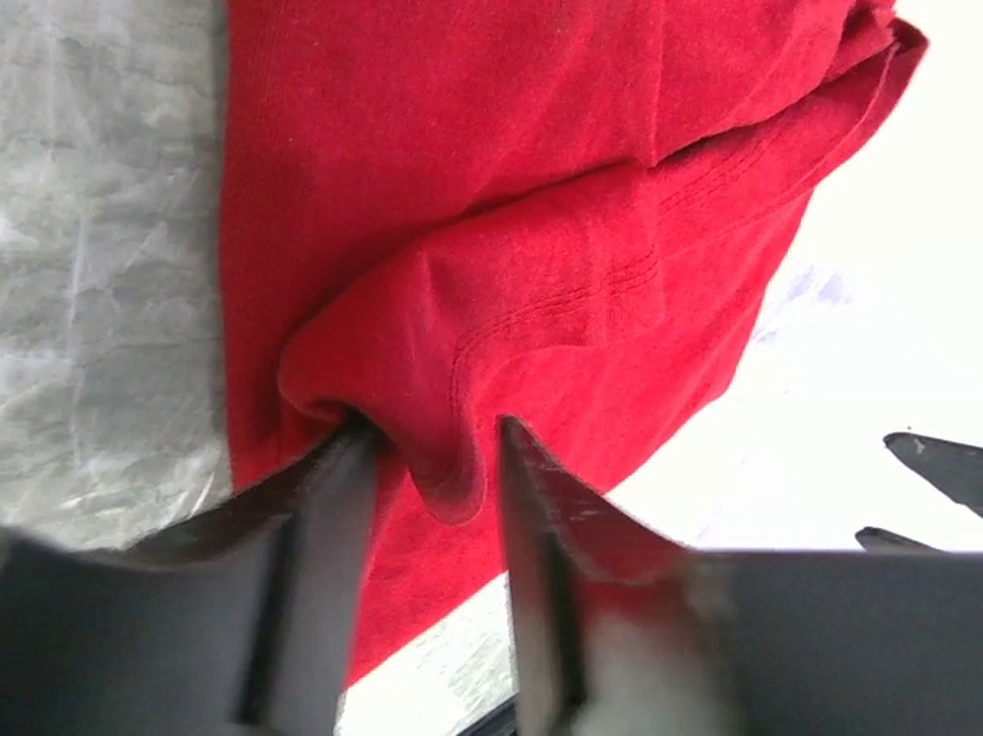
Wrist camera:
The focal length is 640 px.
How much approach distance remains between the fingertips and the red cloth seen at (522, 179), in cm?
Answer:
5.0 cm
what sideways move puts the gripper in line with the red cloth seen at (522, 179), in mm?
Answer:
20 mm right
